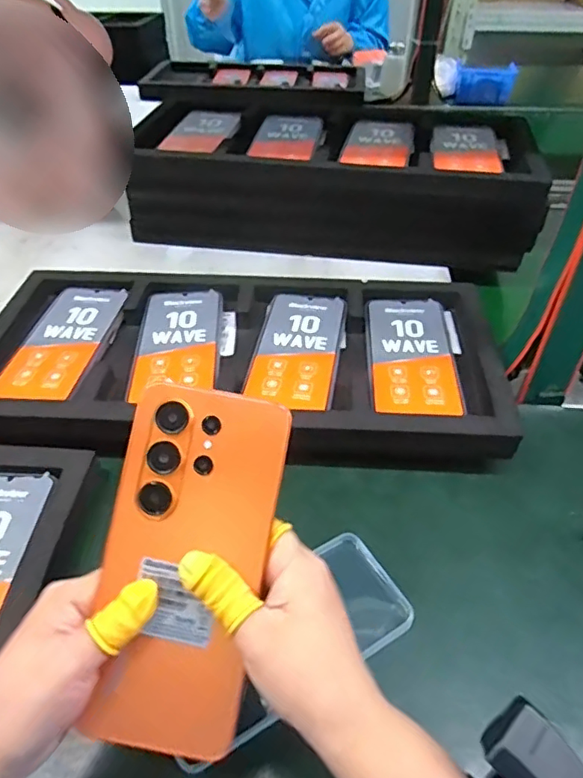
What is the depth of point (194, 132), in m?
0.693
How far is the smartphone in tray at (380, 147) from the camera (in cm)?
66.5
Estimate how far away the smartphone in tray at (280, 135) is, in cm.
68.7
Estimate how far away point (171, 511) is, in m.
0.260
